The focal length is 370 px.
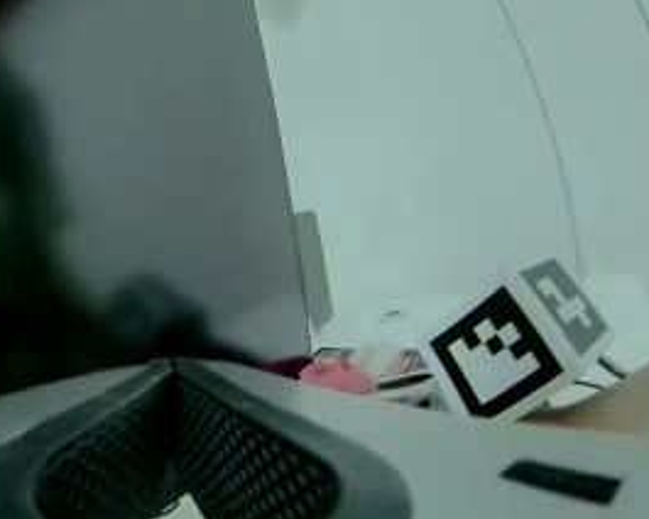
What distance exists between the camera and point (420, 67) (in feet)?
2.985

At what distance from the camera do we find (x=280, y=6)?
3.132 feet

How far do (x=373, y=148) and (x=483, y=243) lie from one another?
36.2 centimetres

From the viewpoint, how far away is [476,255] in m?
0.971

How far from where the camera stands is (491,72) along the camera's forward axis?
84.6 cm

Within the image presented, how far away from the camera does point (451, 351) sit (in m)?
0.217

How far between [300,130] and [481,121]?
482 millimetres

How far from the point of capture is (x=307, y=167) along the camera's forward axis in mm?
1074

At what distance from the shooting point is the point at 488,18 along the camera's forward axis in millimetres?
810

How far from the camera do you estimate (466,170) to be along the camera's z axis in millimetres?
932

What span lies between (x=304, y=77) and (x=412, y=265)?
23.82 inches

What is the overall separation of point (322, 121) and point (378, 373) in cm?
75.6

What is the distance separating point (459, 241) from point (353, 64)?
531 mm

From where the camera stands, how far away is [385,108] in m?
0.971

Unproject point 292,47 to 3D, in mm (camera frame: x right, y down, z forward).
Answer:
(-58, -627, 1016)

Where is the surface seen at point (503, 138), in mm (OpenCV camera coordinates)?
(430, -258, 876)

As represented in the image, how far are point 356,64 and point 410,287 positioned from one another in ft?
1.998

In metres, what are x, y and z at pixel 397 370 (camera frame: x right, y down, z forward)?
(0.097, 0.142, 0.512)
